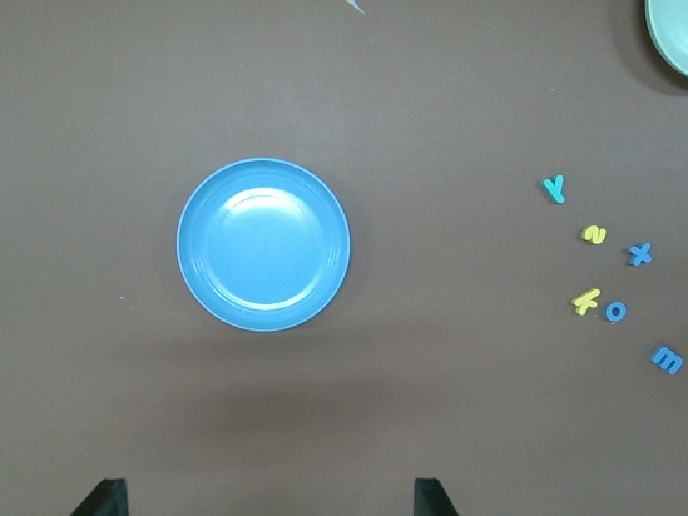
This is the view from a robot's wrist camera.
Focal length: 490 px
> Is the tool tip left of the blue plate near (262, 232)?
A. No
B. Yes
A
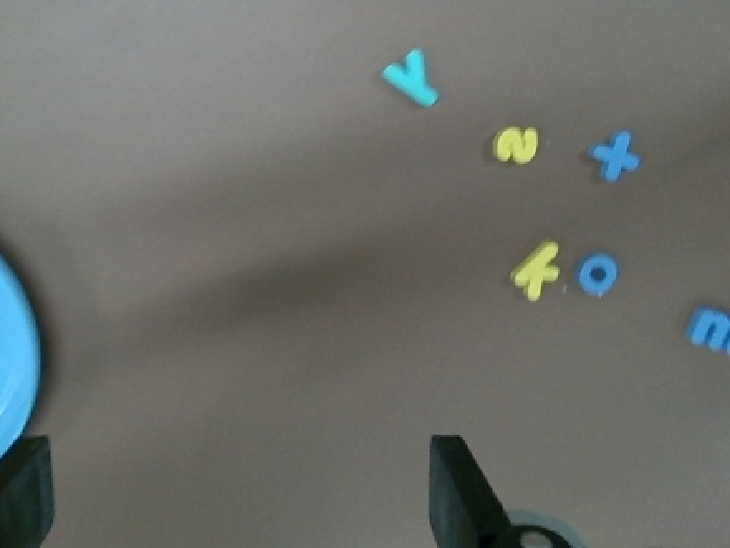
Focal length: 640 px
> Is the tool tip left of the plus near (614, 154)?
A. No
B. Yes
B
